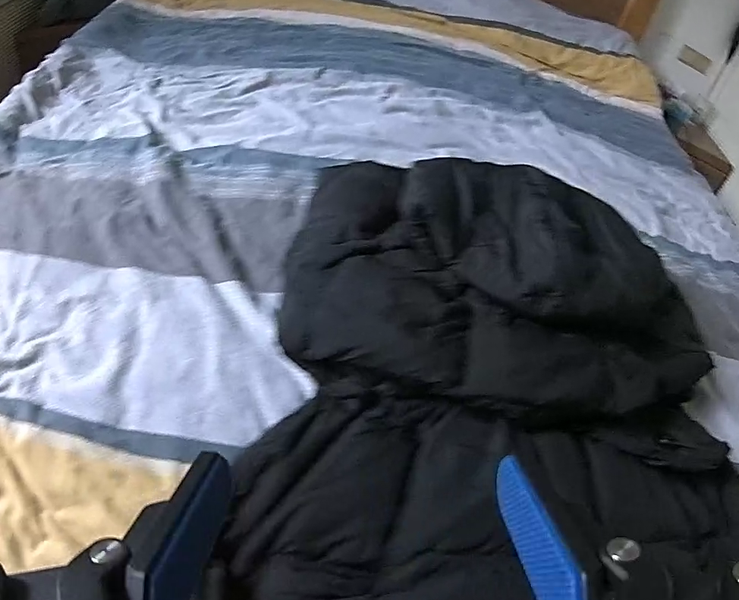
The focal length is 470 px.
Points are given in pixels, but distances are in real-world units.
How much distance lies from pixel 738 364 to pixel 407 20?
116.4 centimetres

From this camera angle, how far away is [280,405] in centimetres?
40.6

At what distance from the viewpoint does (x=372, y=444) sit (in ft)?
1.15

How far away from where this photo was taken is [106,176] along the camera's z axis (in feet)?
1.84

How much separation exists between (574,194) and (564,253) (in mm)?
163

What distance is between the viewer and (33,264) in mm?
445

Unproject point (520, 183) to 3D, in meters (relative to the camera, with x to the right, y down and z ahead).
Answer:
(0.168, -0.133, 0.493)

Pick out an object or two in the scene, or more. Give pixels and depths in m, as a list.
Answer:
- black puffer jacket (485, 293): 0.412 m
- striped bed (68, 293): 0.434 m

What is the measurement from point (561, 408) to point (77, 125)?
0.80 metres

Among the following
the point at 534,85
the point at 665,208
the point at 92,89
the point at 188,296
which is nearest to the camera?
the point at 188,296

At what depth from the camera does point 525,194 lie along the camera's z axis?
47.1cm

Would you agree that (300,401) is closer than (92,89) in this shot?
Yes

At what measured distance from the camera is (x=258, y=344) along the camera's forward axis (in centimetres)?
44.3

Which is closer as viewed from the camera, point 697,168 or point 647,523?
point 647,523

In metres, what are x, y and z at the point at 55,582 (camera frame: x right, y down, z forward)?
(-0.058, 0.050, 0.059)

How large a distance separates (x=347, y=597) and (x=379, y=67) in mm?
948

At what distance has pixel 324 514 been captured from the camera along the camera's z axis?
0.31 m

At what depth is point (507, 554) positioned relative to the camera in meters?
0.30
